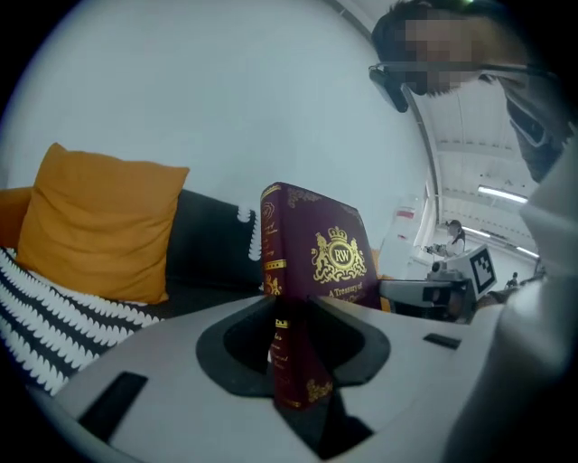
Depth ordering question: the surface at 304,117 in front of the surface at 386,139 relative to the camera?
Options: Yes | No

Yes

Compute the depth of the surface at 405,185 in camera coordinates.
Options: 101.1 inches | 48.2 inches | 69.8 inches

48.2 inches

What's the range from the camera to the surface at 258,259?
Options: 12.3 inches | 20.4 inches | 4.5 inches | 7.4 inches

20.4 inches

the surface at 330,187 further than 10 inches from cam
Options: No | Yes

Yes

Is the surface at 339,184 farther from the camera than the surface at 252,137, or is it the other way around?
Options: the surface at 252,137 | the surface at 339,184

the surface at 339,184

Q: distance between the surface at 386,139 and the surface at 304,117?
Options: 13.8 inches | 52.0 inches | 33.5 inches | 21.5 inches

33.5 inches

